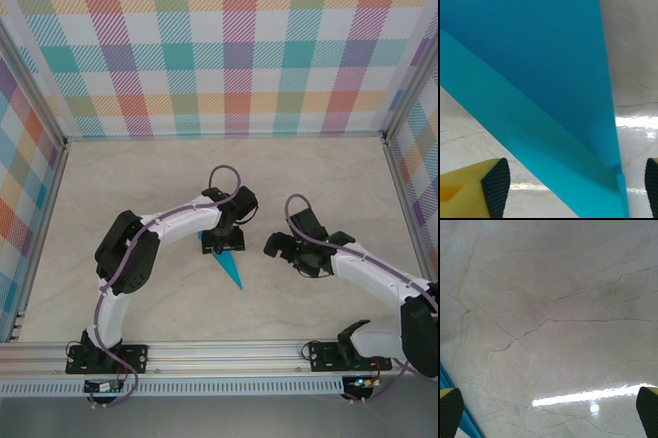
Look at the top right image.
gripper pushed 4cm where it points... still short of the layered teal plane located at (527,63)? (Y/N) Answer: N
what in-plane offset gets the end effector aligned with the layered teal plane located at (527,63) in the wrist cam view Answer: left 2.1cm, up 4.0cm
